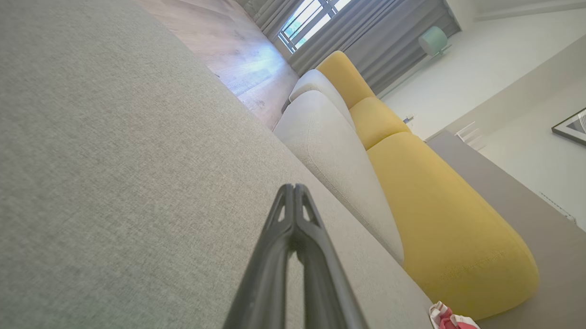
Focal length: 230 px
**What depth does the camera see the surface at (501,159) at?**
Estimated at 154.6 cm.

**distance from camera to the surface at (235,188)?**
22.8 cm.

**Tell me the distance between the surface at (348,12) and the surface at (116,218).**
roughly 373.4 cm

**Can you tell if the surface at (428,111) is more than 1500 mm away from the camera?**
yes

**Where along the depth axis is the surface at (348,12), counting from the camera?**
Roughly 312.8 cm.

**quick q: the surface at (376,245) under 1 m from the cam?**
yes

